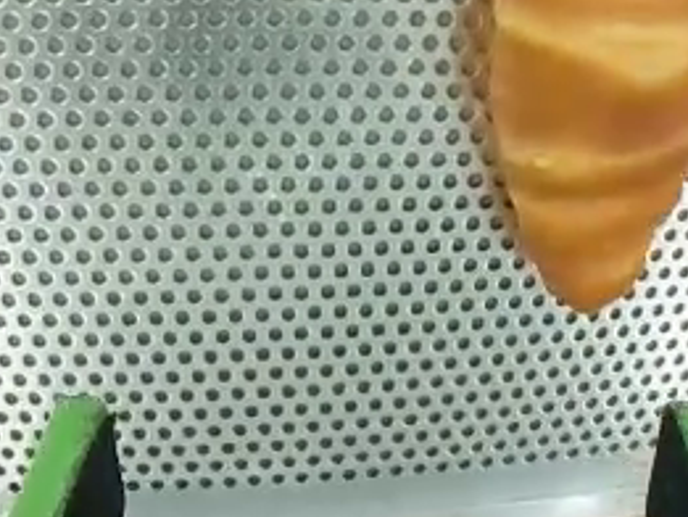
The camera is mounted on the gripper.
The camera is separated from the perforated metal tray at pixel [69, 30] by 24.9 centimeters.
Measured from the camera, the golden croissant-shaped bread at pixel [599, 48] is 22.5 centimeters away.
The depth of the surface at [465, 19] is 26.9 centimeters.
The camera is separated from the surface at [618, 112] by 23.0 centimeters.
